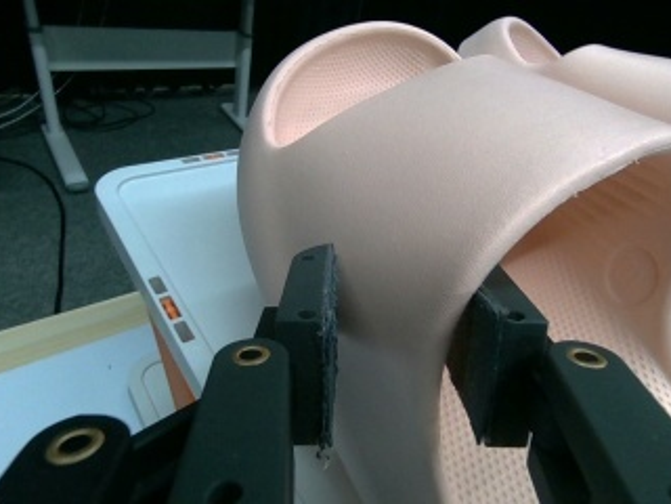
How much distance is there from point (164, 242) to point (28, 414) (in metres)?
0.195

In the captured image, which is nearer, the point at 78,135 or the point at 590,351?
the point at 590,351

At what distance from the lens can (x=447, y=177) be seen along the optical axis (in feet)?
0.308

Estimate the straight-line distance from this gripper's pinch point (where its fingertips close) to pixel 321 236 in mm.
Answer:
22

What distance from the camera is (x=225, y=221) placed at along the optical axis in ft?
0.723

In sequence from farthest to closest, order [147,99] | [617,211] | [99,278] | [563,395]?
[147,99] > [99,278] > [617,211] > [563,395]

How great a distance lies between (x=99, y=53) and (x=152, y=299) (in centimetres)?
184.7

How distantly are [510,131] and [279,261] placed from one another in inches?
3.11

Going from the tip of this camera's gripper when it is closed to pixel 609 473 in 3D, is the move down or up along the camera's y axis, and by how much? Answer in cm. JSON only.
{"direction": "down", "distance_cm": 1.8}

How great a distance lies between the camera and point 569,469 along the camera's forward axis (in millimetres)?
66

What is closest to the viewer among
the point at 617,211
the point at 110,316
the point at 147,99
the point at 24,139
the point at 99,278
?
the point at 617,211

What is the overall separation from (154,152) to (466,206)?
188.7 centimetres

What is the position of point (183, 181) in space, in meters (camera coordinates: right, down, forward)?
(-0.080, -0.037, 0.240)

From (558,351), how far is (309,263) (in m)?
0.051

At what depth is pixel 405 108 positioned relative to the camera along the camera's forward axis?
0.126 meters

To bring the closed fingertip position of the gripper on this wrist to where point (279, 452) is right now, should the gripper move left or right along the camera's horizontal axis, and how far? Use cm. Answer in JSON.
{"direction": "left", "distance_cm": 2.0}

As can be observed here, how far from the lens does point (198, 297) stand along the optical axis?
18.2cm

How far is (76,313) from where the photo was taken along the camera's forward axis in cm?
39.0

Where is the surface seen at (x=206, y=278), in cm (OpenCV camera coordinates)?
(-5.3, 1.1, 19.0)

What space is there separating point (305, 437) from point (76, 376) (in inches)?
12.27

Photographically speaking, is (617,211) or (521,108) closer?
(521,108)

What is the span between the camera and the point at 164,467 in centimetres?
6.6

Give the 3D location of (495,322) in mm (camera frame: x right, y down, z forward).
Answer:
(26, 11, 73)

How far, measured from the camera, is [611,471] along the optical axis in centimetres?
4.9

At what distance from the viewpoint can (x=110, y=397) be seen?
1.051 ft

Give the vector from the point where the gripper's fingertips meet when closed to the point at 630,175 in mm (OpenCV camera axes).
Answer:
(74, -29, 20)

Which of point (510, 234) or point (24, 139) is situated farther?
point (24, 139)
